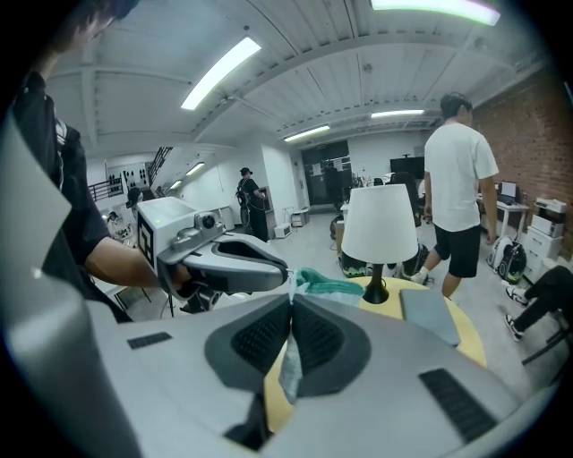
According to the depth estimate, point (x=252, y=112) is 2.29 metres from the camera.
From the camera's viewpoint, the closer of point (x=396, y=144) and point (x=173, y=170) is point (x=396, y=144).
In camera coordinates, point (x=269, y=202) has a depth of 3.41 metres.
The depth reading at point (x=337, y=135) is 3.91 metres.
